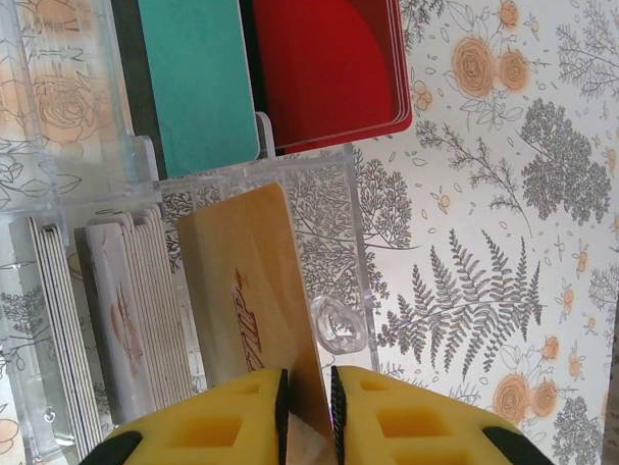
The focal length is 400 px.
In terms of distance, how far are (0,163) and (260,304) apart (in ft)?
0.402

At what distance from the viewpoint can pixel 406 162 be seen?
0.239 meters

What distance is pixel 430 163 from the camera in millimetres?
249

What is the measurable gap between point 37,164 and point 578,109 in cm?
37.4

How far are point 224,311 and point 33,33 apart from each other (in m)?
0.133

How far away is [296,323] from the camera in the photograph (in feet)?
0.293

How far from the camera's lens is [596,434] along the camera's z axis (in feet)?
1.130

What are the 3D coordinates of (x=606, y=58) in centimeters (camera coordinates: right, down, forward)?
(25.4, -14.9, 34.0)

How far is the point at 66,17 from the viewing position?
157 mm

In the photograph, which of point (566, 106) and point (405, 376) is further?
point (566, 106)

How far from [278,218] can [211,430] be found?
0.043 metres

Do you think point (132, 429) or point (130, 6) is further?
point (130, 6)

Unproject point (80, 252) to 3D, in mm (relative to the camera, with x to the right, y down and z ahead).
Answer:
(-93, 8, 160)

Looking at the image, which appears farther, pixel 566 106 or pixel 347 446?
pixel 566 106

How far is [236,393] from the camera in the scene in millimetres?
77

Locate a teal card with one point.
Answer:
(196, 74)

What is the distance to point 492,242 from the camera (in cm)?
27.7

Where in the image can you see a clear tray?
(356,256)

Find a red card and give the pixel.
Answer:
(323, 60)

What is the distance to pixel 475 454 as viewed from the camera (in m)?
0.056
